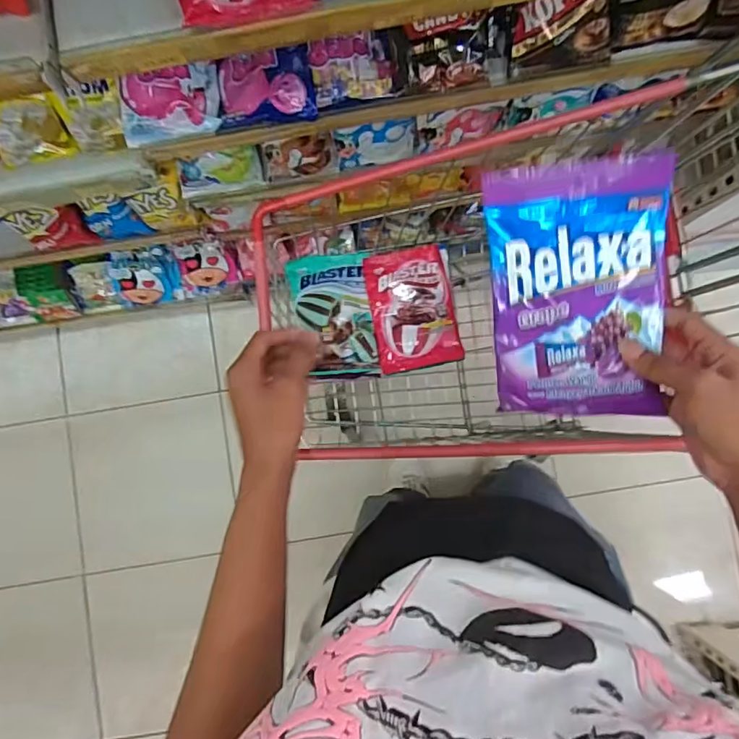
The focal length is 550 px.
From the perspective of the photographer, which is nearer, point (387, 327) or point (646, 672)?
point (646, 672)

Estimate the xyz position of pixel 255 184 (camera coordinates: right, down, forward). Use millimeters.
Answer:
(-187, -305, 901)

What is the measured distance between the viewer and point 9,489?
1.381 metres

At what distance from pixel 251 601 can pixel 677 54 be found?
0.866 metres

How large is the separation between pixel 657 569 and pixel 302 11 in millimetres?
1327

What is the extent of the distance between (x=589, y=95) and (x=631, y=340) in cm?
56.0

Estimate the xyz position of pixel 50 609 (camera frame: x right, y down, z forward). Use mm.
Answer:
(-792, 596, 1364)

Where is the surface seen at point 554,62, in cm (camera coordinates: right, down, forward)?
(23.6, -39.2, 70.1)

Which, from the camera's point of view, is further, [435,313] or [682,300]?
[435,313]

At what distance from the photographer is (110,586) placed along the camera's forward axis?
1390mm

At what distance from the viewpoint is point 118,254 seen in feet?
3.975

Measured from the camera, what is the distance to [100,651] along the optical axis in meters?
1.353

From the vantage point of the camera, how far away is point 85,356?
4.515ft

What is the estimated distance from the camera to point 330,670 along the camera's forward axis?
290mm

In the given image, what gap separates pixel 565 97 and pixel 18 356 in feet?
4.369

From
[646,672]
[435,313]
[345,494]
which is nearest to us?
[646,672]

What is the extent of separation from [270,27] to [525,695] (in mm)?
614

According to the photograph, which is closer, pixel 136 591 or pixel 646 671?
pixel 646 671

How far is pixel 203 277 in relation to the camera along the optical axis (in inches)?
48.72

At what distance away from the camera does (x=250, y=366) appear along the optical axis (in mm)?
451

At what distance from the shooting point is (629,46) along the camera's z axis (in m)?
0.718

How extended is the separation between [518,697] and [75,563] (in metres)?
1.374

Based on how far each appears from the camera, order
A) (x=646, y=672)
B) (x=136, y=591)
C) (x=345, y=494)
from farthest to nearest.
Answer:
(x=136, y=591) > (x=345, y=494) > (x=646, y=672)
